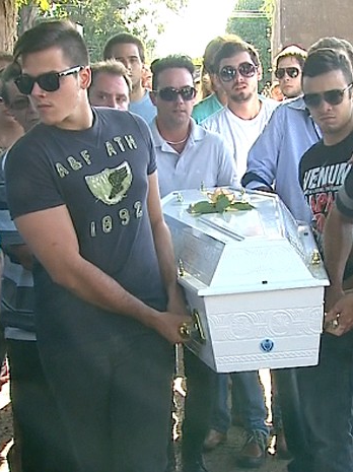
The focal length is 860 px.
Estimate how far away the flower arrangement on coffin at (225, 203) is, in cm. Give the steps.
Edge pixels: (187, 209), (251, 203)
Physical size ≈ 25.4 cm
Apparent size = √((251 - 187)² + (209 - 203)²) = 64 px
Depth = focal length × physical size / apparent size = 860 × 25.4 / 64 = 341.3 cm
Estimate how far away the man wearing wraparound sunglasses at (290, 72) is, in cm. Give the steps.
Edge pixels: (292, 44), (285, 100)
Physical size ≈ 39.8 cm
Apparent size = √((292 - 285)² + (100 - 44)²) = 56 px
Depth = focal length × physical size / apparent size = 860 × 39.8 / 56 = 611.2 cm
